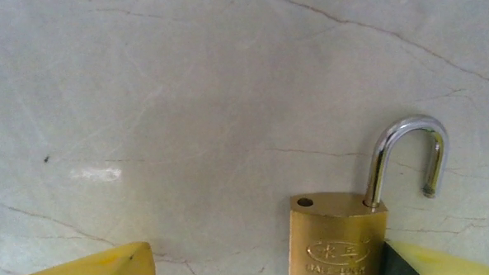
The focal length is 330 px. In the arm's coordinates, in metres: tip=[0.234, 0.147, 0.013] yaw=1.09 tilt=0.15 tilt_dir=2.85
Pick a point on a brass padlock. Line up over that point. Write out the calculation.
Brass padlock: pixel (336, 228)
Where the gripper would land: (265, 249)
Gap right in the image ≈ 0.019 m
Gap up in the image ≈ 0.013 m
Image right, in the arm's axes = (cos(yaw), sin(yaw)) = (cos(1.09), sin(1.09)) = (0.462, 0.887)
Image up, in the arm's axes = (-sin(yaw), cos(yaw)) = (-0.887, 0.462)
Move = gap right × image right + gap up × image up = 0.019 × (0.462, 0.887) + 0.013 × (-0.887, 0.462) = (-0.003, 0.023) m
Goal = tip + move = (0.234, 0.147) + (-0.003, 0.023) = (0.231, 0.170) m
Length of the move = √((-0.003)² + 0.023²) = 0.023 m
Already lined up (within 0.02 m)? 0.023 ≥ 0.02, so no
